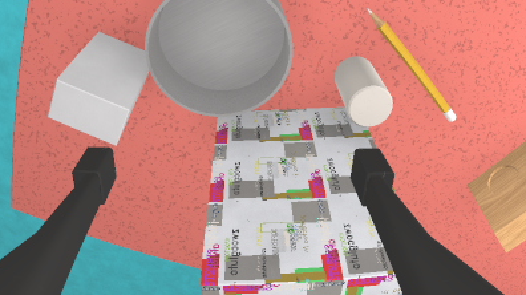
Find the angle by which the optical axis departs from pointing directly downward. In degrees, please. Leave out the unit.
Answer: 35
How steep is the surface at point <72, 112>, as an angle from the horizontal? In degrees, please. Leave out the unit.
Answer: 0
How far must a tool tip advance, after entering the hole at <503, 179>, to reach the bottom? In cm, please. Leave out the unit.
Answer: 0.4
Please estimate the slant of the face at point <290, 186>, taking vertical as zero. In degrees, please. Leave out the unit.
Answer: 0
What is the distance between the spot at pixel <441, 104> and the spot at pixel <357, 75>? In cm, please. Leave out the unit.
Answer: 11.0
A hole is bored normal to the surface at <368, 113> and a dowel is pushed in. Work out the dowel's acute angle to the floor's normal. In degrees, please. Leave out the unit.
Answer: 0
